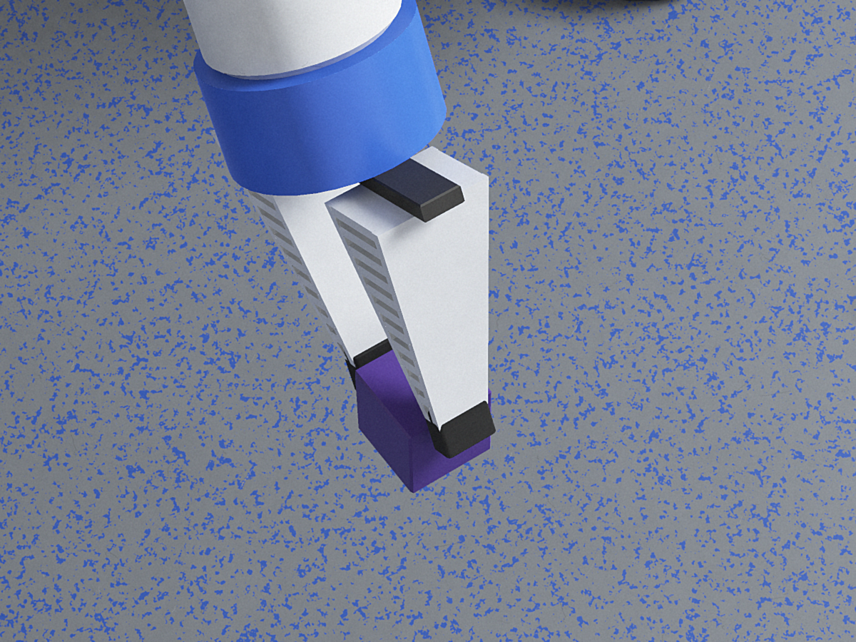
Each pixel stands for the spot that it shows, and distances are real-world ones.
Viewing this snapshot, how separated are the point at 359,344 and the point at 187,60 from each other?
31.5cm

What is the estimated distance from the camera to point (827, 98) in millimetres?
1037

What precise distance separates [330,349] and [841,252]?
0.226 m

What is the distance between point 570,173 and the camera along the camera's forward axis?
3.363 feet

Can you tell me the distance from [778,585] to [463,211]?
33.3cm

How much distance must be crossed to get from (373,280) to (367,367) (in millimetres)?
67

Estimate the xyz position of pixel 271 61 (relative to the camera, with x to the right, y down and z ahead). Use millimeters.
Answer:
(-45, -75, 668)

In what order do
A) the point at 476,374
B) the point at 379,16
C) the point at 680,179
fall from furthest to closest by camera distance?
the point at 680,179
the point at 476,374
the point at 379,16

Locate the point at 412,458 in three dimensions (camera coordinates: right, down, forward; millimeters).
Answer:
(-5, 44, 751)

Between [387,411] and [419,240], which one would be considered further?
[387,411]

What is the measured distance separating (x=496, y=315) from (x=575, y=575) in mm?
120

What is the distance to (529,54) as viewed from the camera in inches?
41.26

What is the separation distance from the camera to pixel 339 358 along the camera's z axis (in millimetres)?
994

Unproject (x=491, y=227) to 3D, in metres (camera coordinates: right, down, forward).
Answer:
(0.028, -0.041, 1.016)

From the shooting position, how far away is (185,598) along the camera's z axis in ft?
3.134

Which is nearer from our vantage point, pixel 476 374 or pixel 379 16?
pixel 379 16

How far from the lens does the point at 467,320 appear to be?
71.1 centimetres

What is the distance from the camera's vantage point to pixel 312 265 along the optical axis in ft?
2.473

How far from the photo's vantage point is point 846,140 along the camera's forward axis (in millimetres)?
1029

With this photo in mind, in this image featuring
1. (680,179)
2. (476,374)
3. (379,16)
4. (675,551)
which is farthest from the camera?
(680,179)

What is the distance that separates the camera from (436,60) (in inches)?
41.24

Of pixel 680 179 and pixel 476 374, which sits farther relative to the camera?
pixel 680 179

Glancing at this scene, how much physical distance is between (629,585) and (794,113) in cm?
23.1
